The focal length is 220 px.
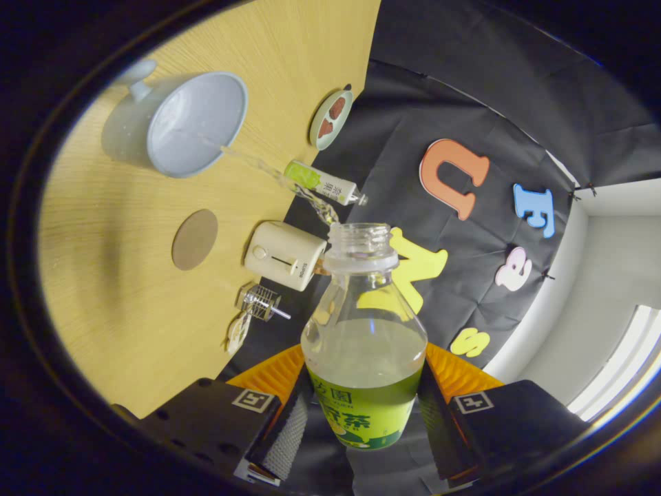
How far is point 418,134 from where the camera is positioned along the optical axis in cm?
66.2

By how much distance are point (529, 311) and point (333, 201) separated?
1.244 m

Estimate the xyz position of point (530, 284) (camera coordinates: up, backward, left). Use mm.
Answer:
(-228, -810, -1057)

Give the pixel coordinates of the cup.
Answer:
[197, 124]

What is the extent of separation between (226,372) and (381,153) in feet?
4.344

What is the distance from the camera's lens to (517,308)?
835mm

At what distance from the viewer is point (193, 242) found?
1.111ft

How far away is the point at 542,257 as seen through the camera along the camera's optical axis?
772 millimetres

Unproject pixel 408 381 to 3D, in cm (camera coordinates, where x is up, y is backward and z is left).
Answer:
(-7.7, -8.6, -3.6)

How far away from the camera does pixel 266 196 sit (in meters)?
0.540

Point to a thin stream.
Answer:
[274, 176]

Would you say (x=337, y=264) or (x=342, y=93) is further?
(x=342, y=93)

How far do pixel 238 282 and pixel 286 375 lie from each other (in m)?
0.583

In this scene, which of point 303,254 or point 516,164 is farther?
point 516,164

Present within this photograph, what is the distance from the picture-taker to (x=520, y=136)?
60.2 cm

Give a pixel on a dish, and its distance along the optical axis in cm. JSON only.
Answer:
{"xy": [330, 119], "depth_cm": 53.8}

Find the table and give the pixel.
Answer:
(116, 302)

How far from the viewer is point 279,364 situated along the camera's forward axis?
0.348 feet

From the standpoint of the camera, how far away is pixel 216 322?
561 millimetres

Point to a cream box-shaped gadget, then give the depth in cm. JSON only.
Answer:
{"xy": [286, 254], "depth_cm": 49.9}

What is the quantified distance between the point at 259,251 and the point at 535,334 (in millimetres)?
1643
